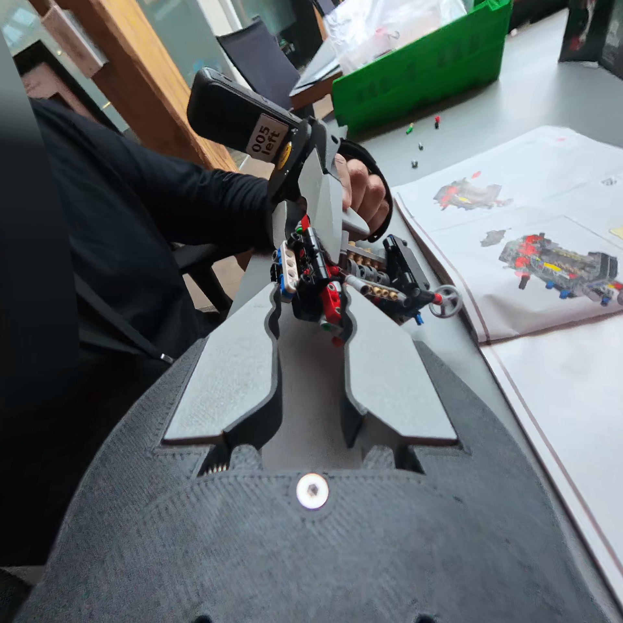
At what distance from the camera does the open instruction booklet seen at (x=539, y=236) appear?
It's about 0.219 meters away.

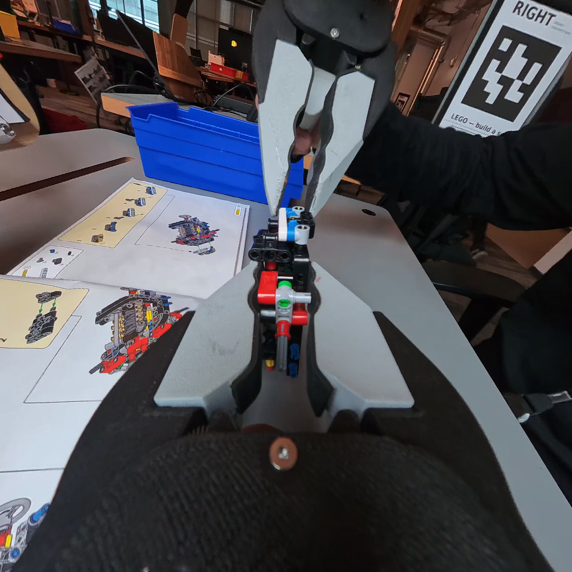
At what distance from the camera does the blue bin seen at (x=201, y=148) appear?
It's about 0.399 meters away.

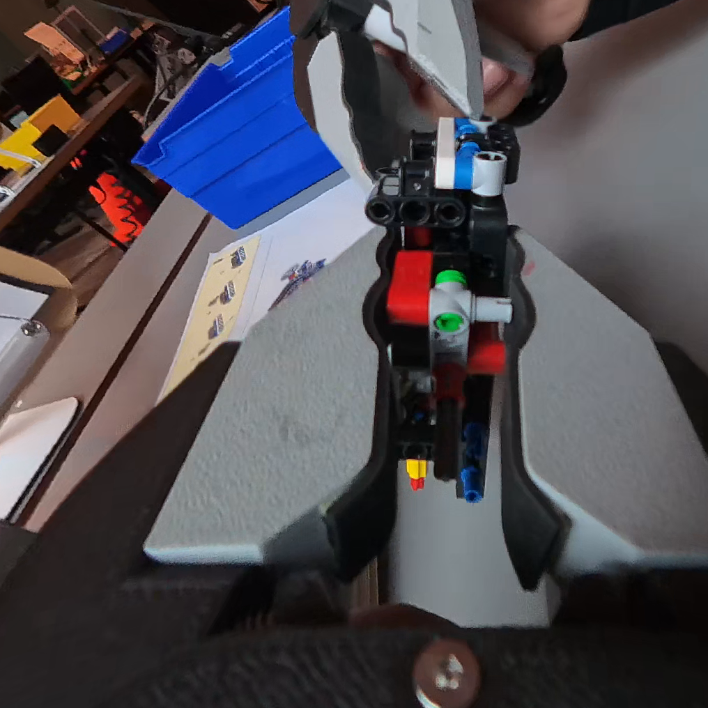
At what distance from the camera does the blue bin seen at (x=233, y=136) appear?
It's about 0.466 meters away.

